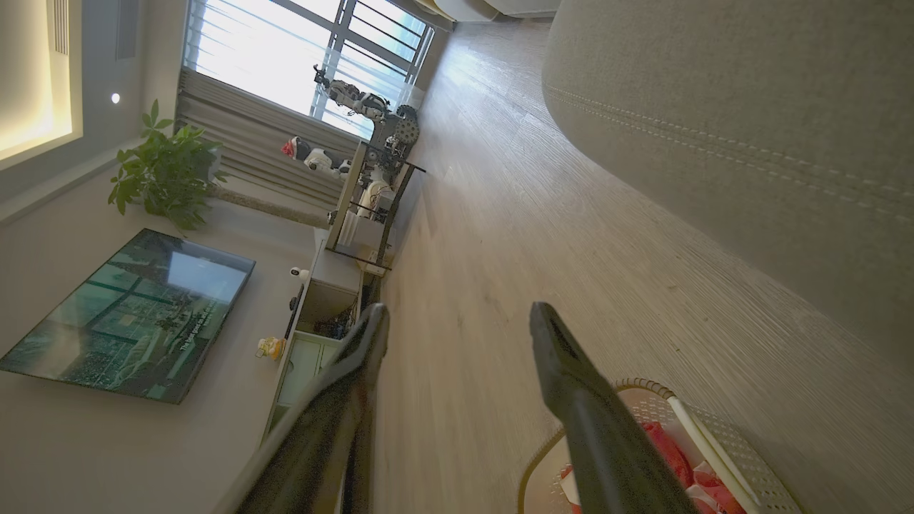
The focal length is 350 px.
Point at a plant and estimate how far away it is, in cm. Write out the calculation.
Location: (168, 168)
Edge pixels: (149, 213), (191, 125)
Span in pixels = sqrt((191 - 149)^2 + (213 - 125)^2) = 98 px
Actual span: about 86.9 cm
Depth = focal length * actual span / span in pixels = 350 * 86.9 / 98 = 310.4 cm
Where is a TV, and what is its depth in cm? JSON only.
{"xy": [128, 315], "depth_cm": 216.6}
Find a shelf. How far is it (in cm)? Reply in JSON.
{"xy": [368, 215], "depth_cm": 282.8}
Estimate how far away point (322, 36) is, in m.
3.537
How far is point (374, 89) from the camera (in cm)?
362.6
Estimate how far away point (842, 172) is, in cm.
17.7
